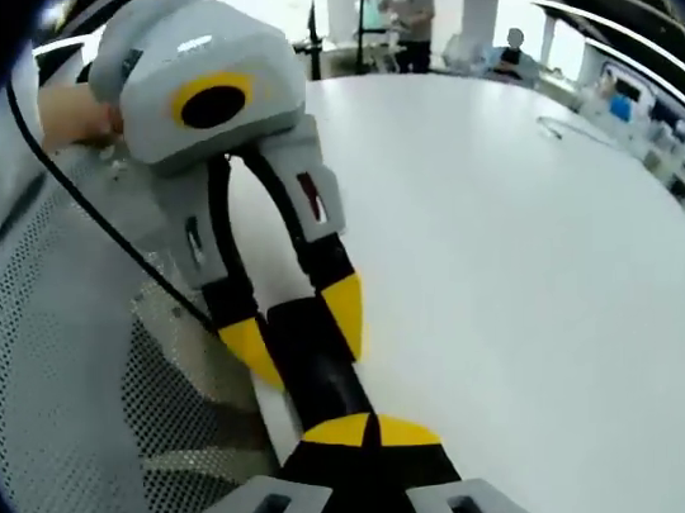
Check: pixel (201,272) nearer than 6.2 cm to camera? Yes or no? No
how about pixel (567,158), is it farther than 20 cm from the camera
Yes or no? Yes
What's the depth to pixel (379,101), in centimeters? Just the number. 44.7
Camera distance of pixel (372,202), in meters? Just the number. 0.239
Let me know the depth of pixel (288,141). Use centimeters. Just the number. 11.9
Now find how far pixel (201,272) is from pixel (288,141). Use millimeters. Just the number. 73
